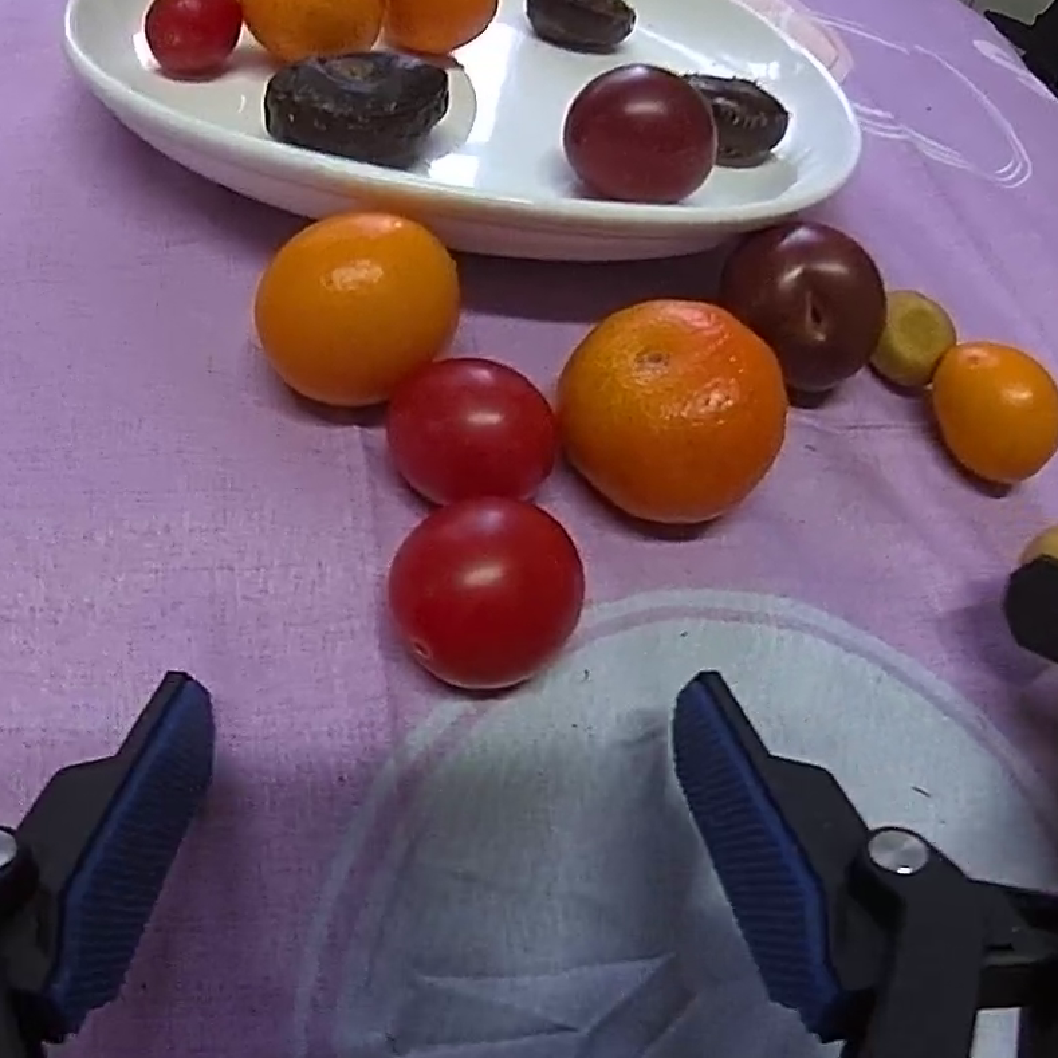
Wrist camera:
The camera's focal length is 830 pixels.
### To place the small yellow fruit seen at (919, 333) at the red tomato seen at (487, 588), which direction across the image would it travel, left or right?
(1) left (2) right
(1) left

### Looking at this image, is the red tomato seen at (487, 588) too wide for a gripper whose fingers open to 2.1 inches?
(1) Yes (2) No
(2) No

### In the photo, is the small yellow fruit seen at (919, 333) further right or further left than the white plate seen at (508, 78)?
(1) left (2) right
(2) right

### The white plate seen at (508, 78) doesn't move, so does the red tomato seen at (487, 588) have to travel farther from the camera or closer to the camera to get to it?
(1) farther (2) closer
(1) farther

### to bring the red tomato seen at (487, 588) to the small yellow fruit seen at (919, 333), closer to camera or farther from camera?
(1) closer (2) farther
(2) farther

